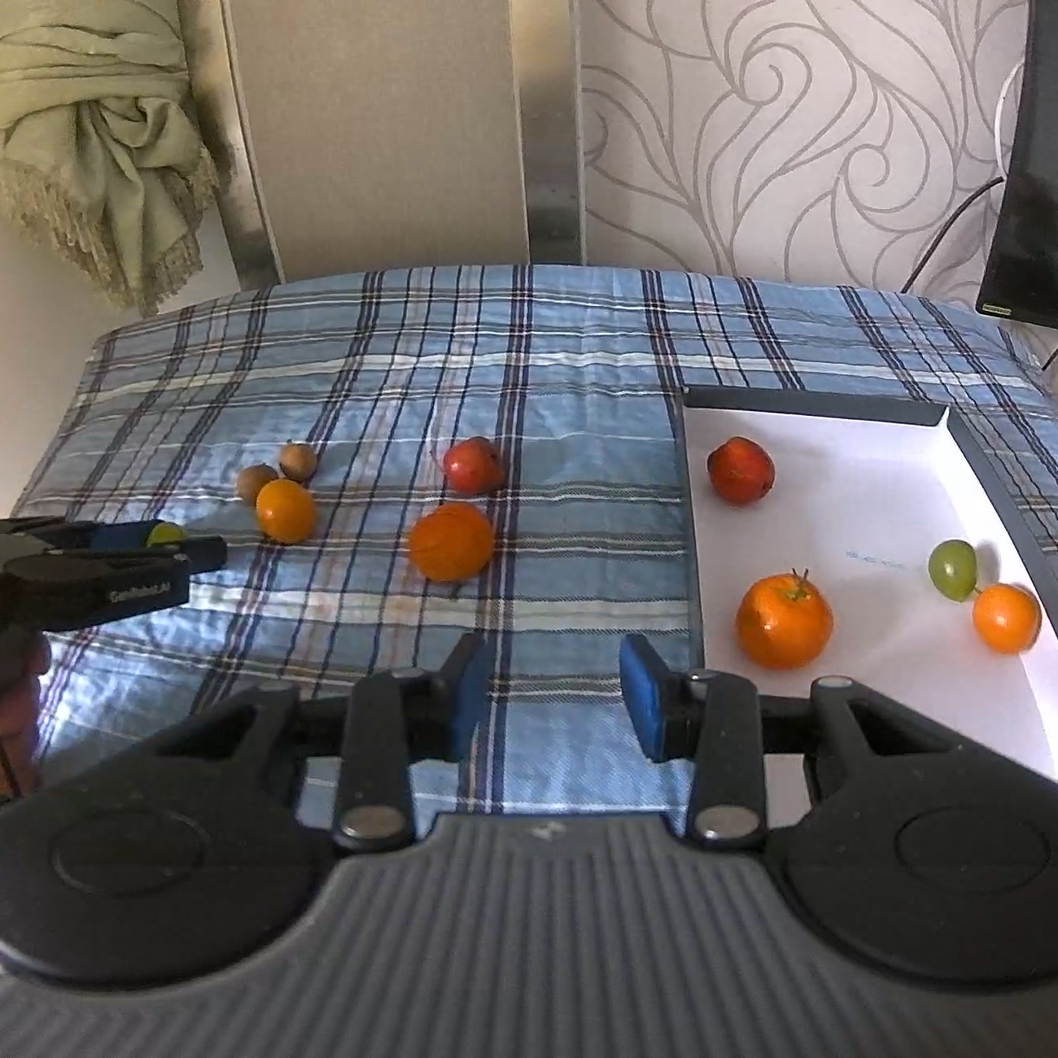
- the red fruit near (740, 470) depth (inches): 11.5
- the white tray near (868, 489)/the green fruit near (954, 570) farther from lens: white tray
- true width of the red fruit near (740, 470) (inches): 1.3
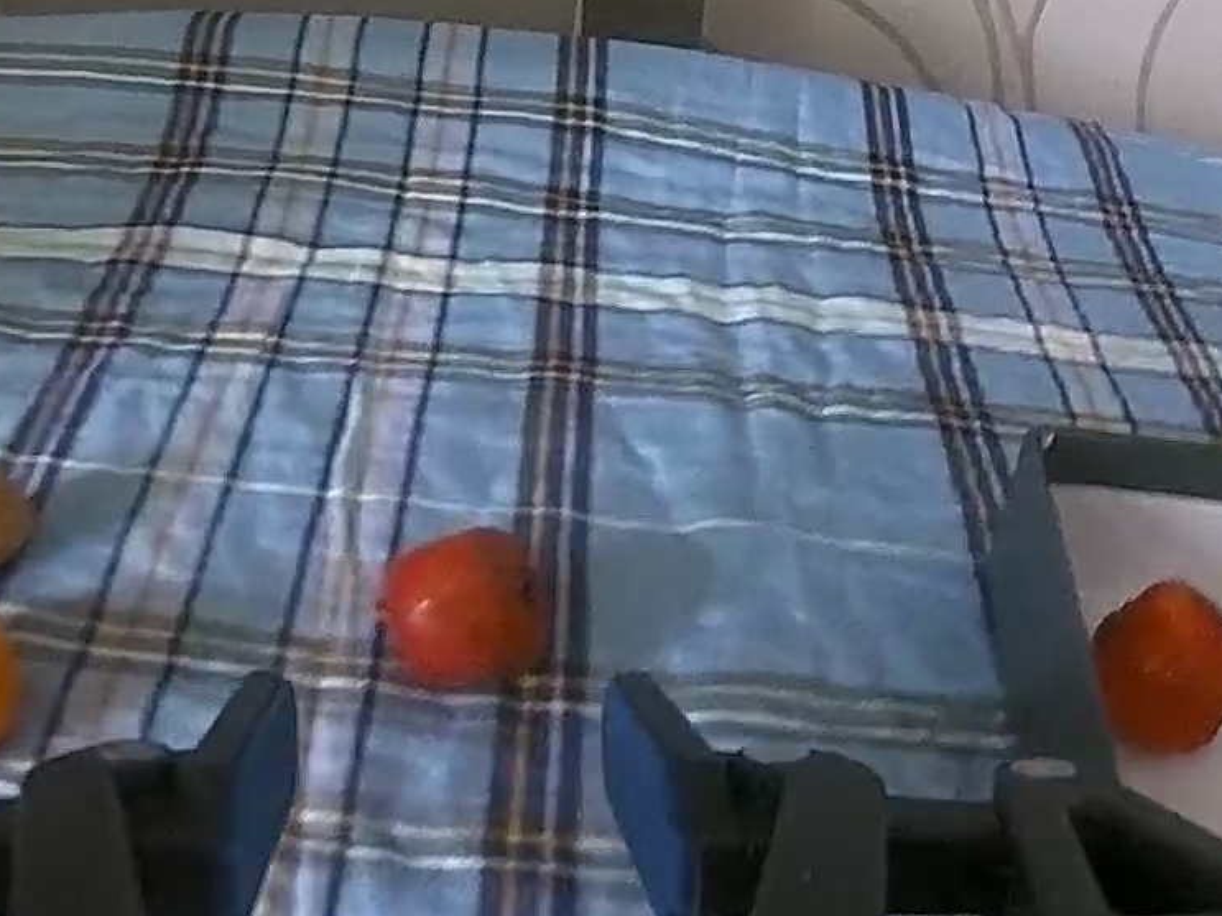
- the box near (1030, 610) depth (inches): 8.5
- the red fruit near (466, 606)/the blue checked cloth near (430, 249) farther from lens: blue checked cloth
